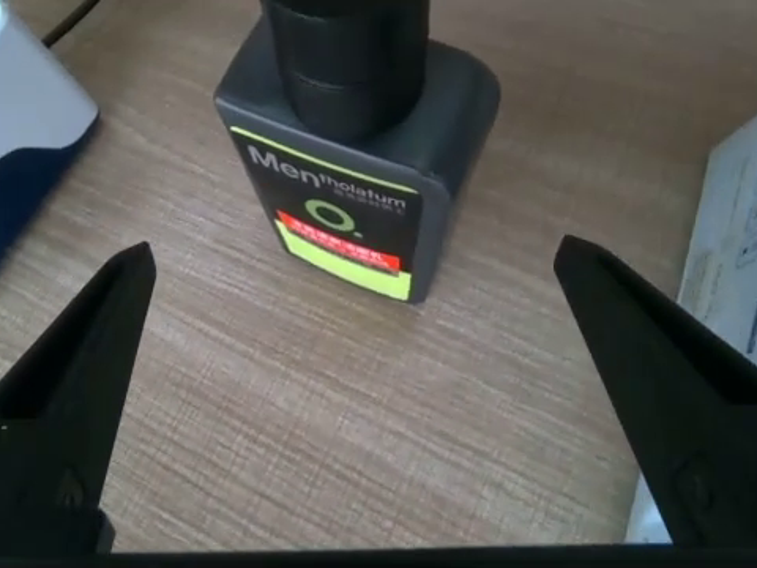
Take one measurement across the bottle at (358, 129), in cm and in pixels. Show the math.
Actual span ≈ 6.0 cm
Opposite edges: (223, 77), (467, 172)
Span in pixels = √((467 − 223)² + (172 − 77)²) = 262 px
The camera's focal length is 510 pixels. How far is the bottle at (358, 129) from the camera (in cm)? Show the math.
Distance = focal length × actual span / span in pixels = 510 × 6.0 / 262 = 11.7 cm
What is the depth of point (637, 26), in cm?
23.2
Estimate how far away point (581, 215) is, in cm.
20.5
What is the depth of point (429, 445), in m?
0.183
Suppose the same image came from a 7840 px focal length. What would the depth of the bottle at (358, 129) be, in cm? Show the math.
Distance = focal length × actual span / span in pixels = 7840 × 6.0 / 262 = 179.5 cm
